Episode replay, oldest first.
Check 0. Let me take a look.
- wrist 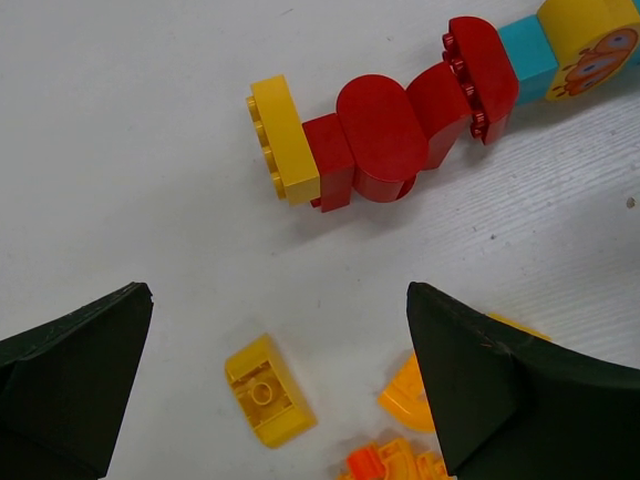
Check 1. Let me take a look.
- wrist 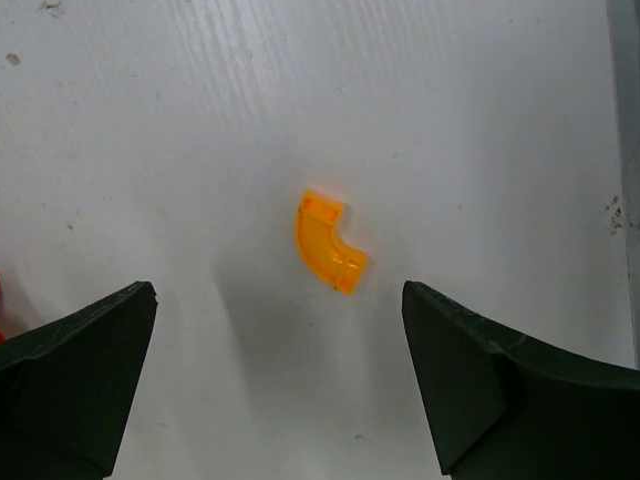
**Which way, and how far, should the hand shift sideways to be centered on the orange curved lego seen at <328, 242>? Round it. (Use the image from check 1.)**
2 cm to the right

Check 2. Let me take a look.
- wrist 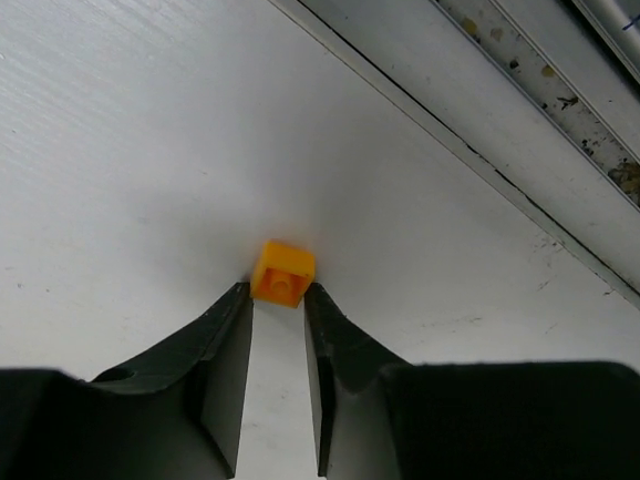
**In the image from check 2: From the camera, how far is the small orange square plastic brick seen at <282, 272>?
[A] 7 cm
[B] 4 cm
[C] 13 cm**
C

